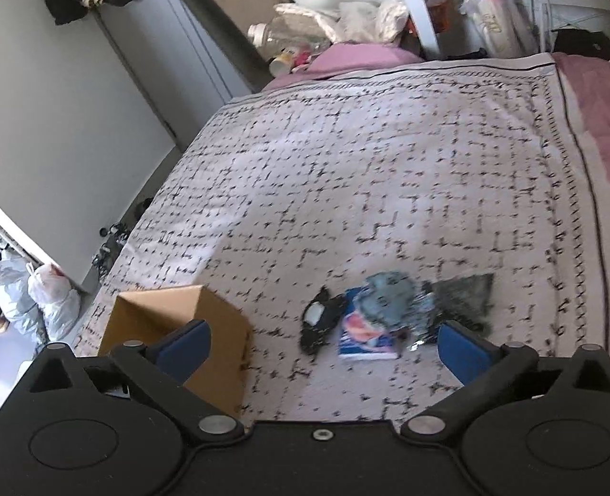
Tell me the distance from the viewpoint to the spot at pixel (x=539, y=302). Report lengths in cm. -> Roughly 28.1 cm.
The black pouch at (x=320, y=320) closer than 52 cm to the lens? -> Yes.
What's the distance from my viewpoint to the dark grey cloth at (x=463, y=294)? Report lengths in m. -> Roughly 0.287 m.
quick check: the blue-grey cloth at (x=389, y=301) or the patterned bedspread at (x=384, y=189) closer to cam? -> The blue-grey cloth.
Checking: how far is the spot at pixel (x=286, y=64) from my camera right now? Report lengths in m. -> Roughly 0.894 m.
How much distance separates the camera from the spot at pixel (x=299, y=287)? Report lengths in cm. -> Roughly 40.5 cm.
